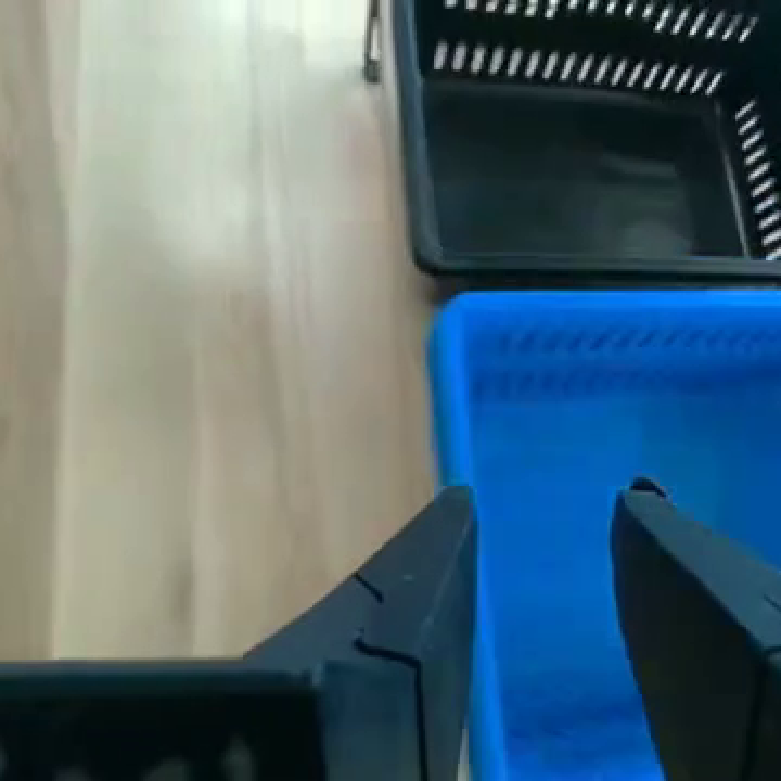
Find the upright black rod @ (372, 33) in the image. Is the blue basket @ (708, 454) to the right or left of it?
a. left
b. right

b. right

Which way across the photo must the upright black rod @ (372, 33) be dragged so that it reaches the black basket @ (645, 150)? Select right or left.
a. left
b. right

b. right

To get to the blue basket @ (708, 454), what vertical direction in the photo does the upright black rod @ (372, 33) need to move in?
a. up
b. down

b. down

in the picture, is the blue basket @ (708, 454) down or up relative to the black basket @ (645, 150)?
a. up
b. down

b. down

